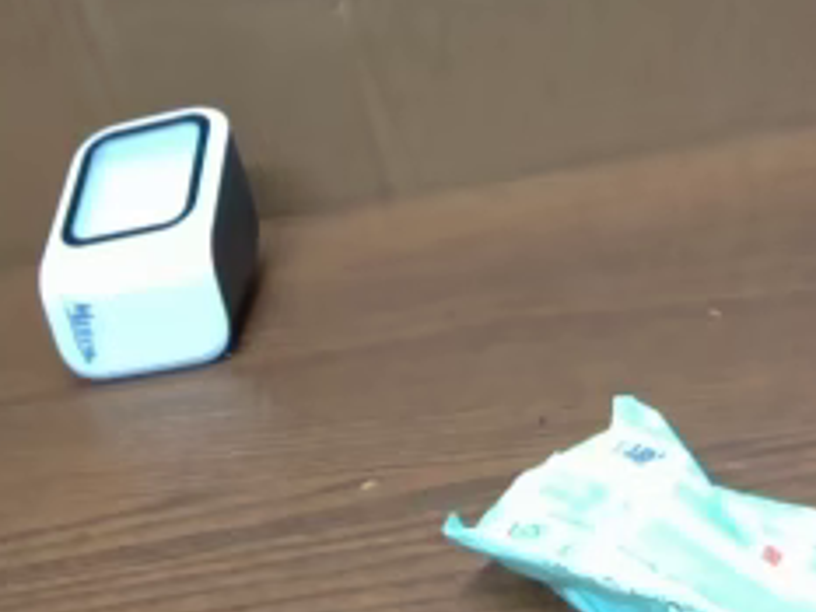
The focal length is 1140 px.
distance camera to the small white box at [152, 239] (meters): 0.530
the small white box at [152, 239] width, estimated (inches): 4.3
